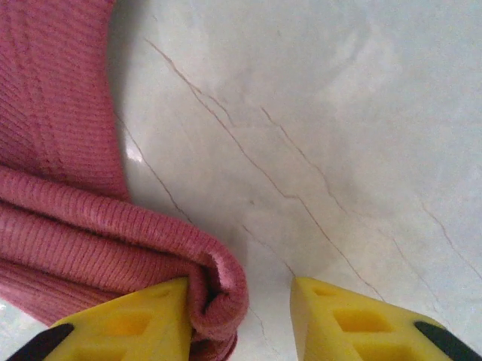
**Which vertical adjustment, up or down in the camera picture, aims the jaws straight at the red cloth at x=79, y=247?**
up

**In the left-right direction, how far is the red cloth at x=79, y=247 from the fingers, in inches?**
left by 1.7 inches

